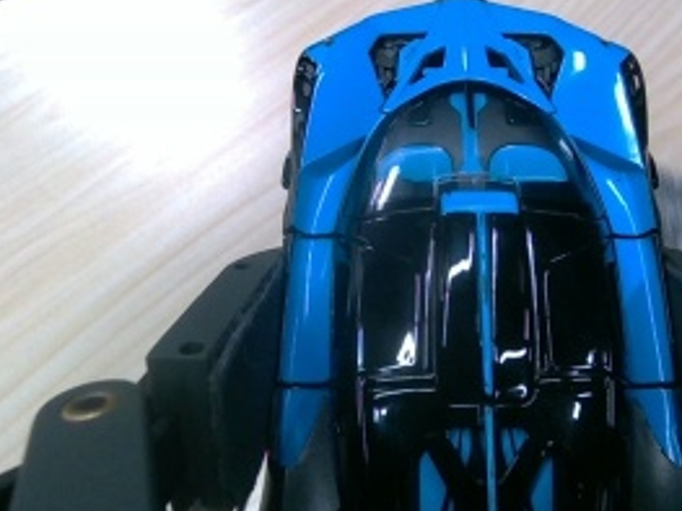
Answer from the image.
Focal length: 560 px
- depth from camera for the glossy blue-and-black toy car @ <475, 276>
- Roughly 7.5 cm.
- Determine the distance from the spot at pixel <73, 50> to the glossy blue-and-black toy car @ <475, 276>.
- It comes to 33.0 cm.
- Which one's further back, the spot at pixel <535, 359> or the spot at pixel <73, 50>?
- The spot at pixel <73, 50> is more distant.
